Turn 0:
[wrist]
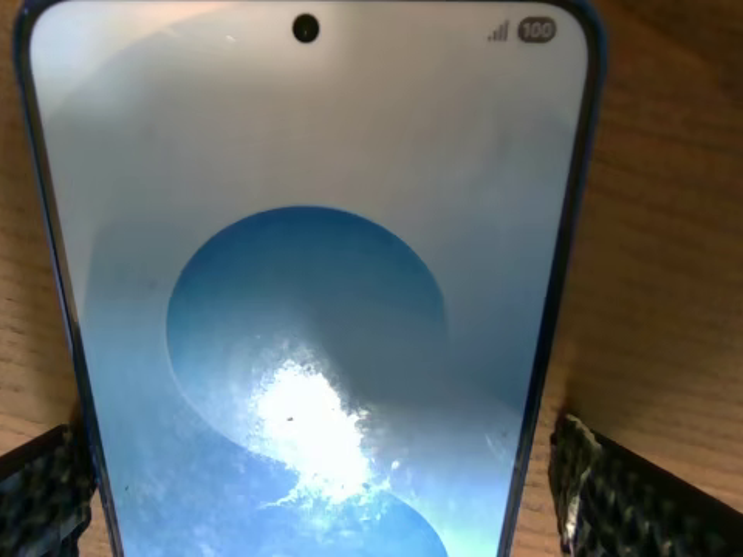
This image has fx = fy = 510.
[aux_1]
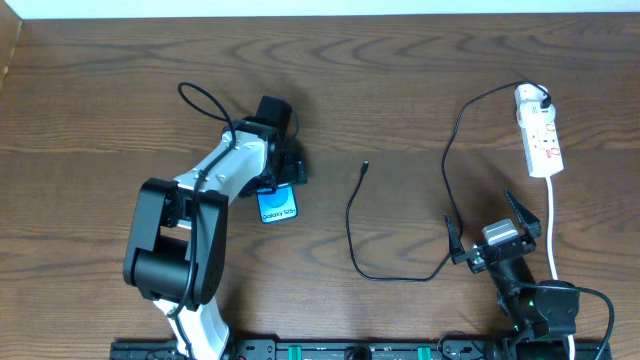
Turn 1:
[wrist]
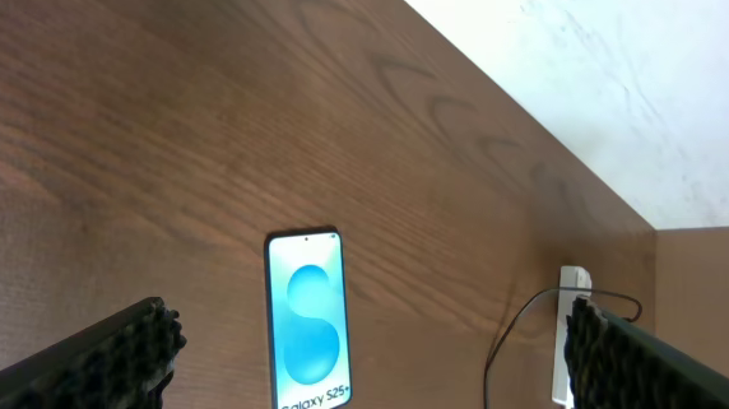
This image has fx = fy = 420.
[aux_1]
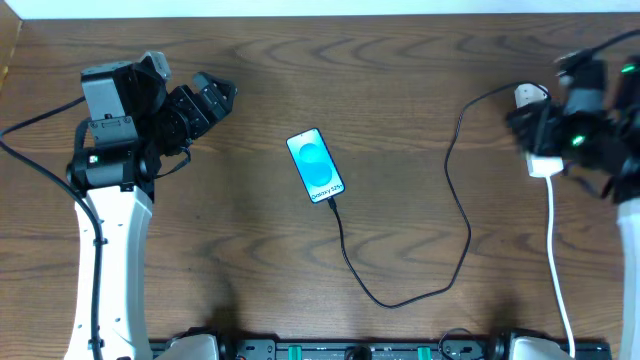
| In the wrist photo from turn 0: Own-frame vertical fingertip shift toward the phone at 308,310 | Up. |
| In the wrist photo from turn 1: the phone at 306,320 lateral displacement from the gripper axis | Left 61 mm. |
